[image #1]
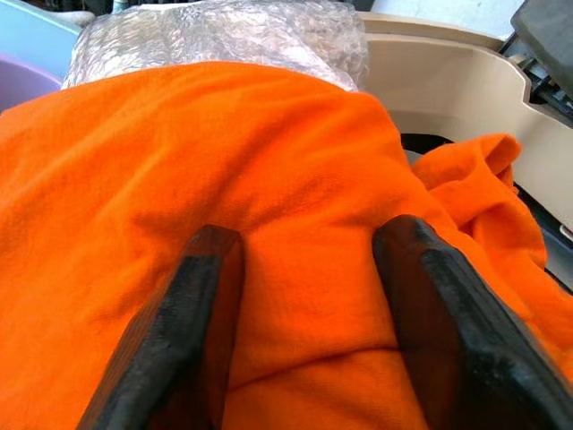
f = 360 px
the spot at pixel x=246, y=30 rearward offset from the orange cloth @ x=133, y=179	0.079 meters
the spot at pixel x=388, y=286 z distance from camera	0.090 meters
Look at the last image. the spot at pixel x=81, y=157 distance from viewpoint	0.099 meters
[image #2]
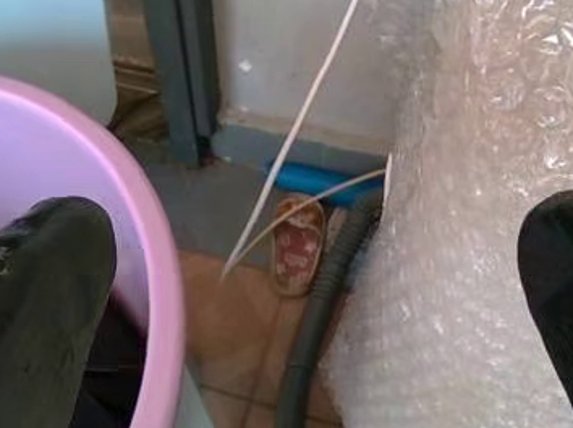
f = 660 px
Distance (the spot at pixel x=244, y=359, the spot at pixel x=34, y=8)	0.561 meters
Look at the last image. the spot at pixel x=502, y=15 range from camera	0.146 meters
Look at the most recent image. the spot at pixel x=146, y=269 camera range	0.255 meters
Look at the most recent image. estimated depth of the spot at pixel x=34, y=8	0.407 meters
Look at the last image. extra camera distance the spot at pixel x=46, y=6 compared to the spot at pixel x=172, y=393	0.192 meters
